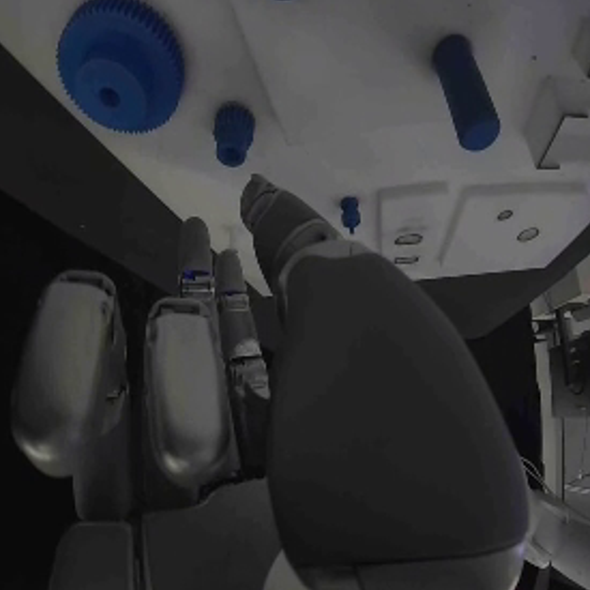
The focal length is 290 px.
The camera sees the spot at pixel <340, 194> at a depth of 0.21 metres.
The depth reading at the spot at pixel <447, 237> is 0.25 metres.
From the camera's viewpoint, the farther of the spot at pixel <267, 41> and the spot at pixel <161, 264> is the spot at pixel <161, 264>.
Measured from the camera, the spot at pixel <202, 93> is 0.13 metres away.
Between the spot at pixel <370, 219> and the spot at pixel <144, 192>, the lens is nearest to the spot at pixel <144, 192>.
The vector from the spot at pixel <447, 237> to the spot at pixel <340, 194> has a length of 0.12 metres.
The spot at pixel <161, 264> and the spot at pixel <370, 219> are 0.24 metres apart.
